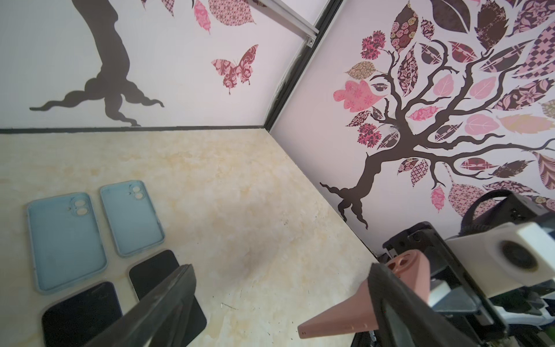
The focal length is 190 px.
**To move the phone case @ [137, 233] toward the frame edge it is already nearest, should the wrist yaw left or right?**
right

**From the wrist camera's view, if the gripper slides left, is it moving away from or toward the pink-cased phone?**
away from

